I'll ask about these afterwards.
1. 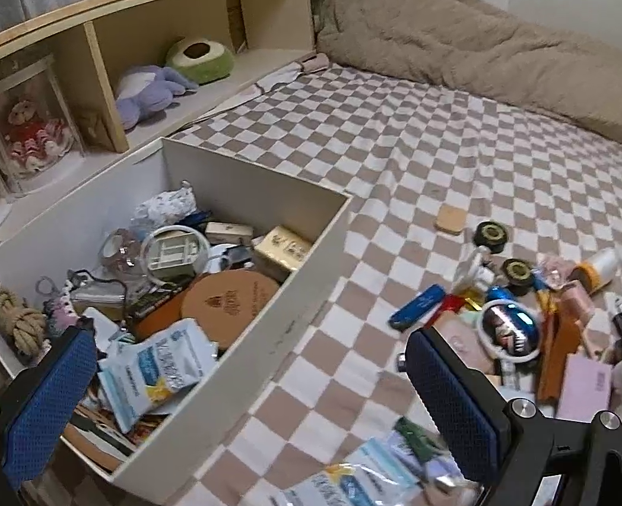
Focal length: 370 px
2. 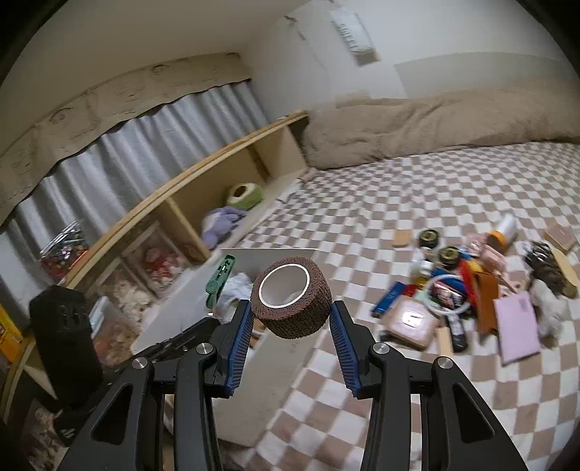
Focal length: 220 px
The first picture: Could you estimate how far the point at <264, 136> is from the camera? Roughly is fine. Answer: 65 centimetres
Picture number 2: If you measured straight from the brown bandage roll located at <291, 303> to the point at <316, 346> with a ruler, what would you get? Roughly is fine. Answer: 27 centimetres
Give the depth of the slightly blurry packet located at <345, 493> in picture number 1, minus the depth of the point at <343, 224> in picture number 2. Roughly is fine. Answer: -36 centimetres
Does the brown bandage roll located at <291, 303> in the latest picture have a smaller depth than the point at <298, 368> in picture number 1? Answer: yes
